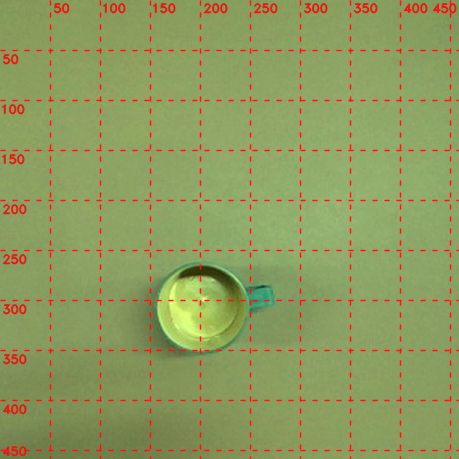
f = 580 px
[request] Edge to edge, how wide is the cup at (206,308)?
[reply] I'd put it at 9.0 centimetres.
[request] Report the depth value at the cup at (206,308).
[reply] It's about 58.5 centimetres away.
